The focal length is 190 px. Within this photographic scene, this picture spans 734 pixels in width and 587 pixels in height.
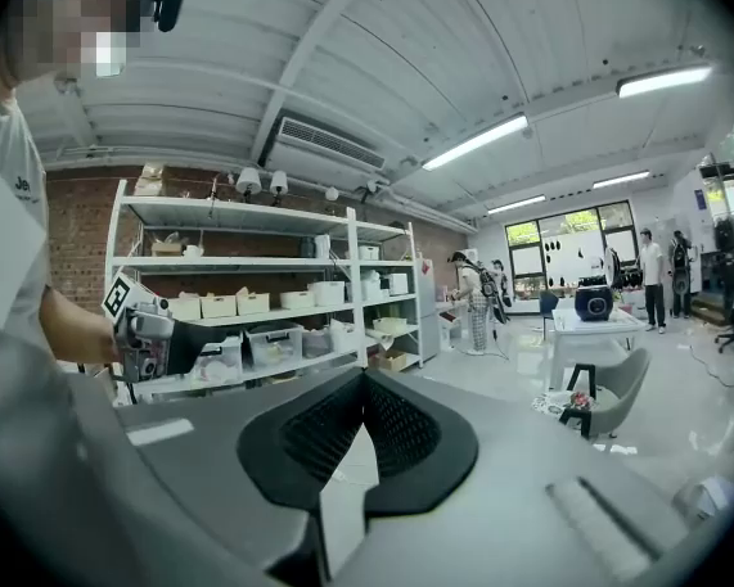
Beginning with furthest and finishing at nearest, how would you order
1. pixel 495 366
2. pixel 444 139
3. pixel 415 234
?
pixel 415 234, pixel 495 366, pixel 444 139

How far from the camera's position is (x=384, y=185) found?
256.6 cm

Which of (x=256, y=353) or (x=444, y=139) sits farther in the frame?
(x=444, y=139)

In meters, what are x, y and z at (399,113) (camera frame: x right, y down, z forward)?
(0.335, -1.820, 1.500)

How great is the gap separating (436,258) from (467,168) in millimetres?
2012

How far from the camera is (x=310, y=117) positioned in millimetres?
1463

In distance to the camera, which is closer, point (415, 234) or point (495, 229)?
point (415, 234)

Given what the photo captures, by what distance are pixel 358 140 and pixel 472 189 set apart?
8.478 ft

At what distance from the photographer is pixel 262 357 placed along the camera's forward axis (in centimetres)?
134.8

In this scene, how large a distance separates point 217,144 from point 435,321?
3.741 metres

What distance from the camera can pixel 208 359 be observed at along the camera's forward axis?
1008mm

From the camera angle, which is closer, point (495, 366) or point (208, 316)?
point (208, 316)

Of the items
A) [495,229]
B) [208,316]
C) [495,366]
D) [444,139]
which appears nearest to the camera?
[208,316]

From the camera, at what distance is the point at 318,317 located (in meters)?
2.278

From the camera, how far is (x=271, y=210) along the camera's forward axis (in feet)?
4.648

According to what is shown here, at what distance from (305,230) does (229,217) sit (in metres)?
0.821

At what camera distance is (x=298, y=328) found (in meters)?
1.489

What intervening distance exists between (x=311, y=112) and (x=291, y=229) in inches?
48.43

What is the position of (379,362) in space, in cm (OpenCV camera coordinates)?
(14.9, 80.7, 221.5)

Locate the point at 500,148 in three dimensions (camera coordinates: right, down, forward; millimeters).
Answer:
(1857, -1952, 1939)

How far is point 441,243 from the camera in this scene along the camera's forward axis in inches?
170.39

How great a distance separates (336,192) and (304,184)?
2.052ft

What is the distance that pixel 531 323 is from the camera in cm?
371.3
